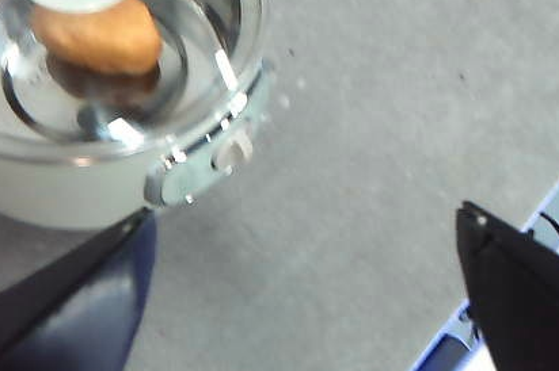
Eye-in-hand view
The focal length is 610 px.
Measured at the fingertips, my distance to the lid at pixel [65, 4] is 273 mm.
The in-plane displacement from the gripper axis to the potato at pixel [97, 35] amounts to 140 mm to the left and 32 mm down.
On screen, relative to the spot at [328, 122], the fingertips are lower.
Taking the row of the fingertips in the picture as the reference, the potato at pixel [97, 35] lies above it.
